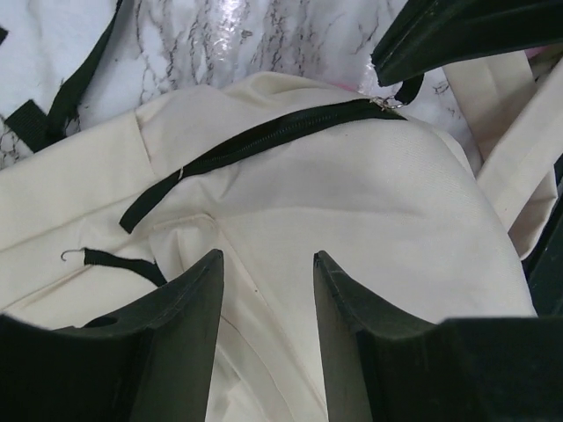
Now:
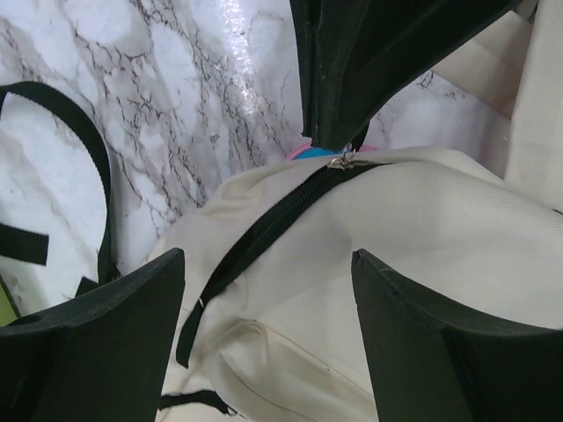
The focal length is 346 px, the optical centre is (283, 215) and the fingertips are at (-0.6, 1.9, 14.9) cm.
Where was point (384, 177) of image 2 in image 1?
[406, 132]
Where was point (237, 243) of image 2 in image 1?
[257, 126]
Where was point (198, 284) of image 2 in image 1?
[191, 155]
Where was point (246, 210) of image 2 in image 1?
[265, 107]
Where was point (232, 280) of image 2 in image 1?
[226, 164]
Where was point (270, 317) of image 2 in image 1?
[234, 220]
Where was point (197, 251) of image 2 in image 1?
[205, 123]
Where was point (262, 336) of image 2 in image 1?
[214, 235]
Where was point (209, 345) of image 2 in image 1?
[156, 224]
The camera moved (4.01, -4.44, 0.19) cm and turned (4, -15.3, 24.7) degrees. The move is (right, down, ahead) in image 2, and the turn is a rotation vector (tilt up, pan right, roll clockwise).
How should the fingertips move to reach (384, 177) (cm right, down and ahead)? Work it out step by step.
Match in image 1: (406, 132)
Lens distortion: small
Corrected for the turn = (406, 132) rotated by (-4, 15.3, -24.7) degrees = (468, 79)
Parallax in y = 79 - 177 = -98 px
Pixels from centre = 79 - 215 = -136 px
Depth = (focal length * move down - pixels from centre * move ahead) / parallax = (346 * (-4.44) - (-136) * 0.19) / (-98) = (-1536.24 - (-25.84)) / (-98) = -1510.4 / (-98) = 15.4 cm
Right of the camera = (x - centre x) * depth / focal length = (384 - 283) * 15.4 / 346 = 4.5 cm
Down from the camera = (y - centre y) * depth / focal length = (177 - 215) * 15.4 / 346 = -1.7 cm
From the fingertips = (right, down, depth) - fingertips = (4.5, -1.7, 15.4) - (-0.6, 1.9, 14.9) = (5.1, -3.6, 0.5) cm
Is that point where the fingertips would close? no
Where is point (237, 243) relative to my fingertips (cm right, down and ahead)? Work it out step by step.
Match in image 1: (257, 126)
Lens distortion: small
Corrected for the turn = (257, 126) rotated by (-4, 15.3, -24.7) degrees = (317, 150)
Parallax in y = 150 - 243 = -93 px
Pixels from centre = 150 - 215 = -65 px
Depth = (focal length * move down - pixels from centre * move ahead) / parallax = (346 * (-4.44) - (-65) * 0.19) / (-93) = (-1536.24 - (-12.35)) / (-93) = -1523.89 / (-93) = 16.4 cm
Right of the camera = (x - centre x) * depth / focal length = (237 - 283) * 16.4 / 346 = -2.2 cm
Down from the camera = (y - centre y) * depth / focal length = (243 - 215) * 16.4 / 346 = 1.3 cm
From the fingertips = (right, down, depth) - fingertips = (-2.2, 1.3, 16.4) - (-0.6, 1.9, 14.9) = (-1.6, -0.6, 1.5) cm
Is that point where the fingertips would close? maybe
